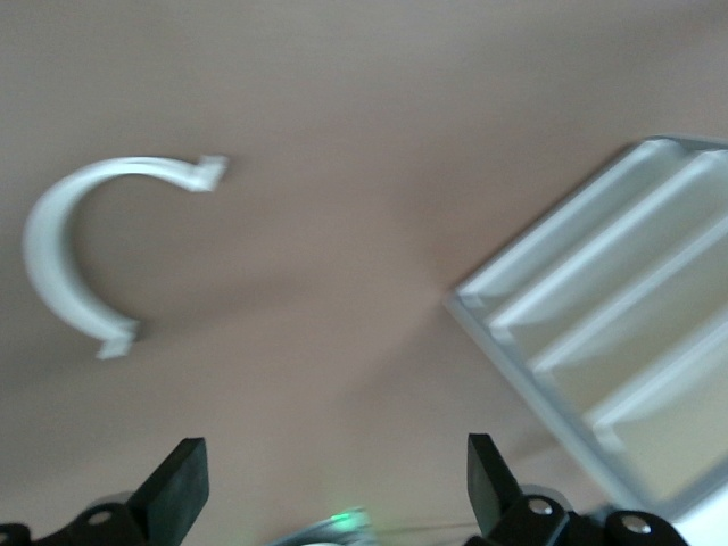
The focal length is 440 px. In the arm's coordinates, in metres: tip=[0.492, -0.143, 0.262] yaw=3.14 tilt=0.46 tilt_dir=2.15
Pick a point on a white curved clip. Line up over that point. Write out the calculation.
White curved clip: pixel (59, 284)
Where the gripper would land: (274, 217)
Gap right in the image: about -0.181 m
Gap up in the image: about -0.031 m
Image right, in the arm's axes = (cos(yaw), sin(yaw)) = (cos(3.14), sin(3.14)) = (-1.000, 0.002)
Image up, in the arm's axes = (-sin(yaw), cos(yaw)) = (-0.002, -1.000)
Move = gap right * image right + gap up * image up = -0.181 * (-1.000, 0.002) + (-0.031) * (-0.002, -1.000) = (0.181, 0.031) m
New position = tip + move = (0.492, -0.143) + (0.181, 0.031) = (0.673, -0.112) m
Length of the move = sqrt(0.181^2 + 0.031^2) = 0.184 m
Lined up already (within 0.02 m)? 0.184 >= 0.02, so no
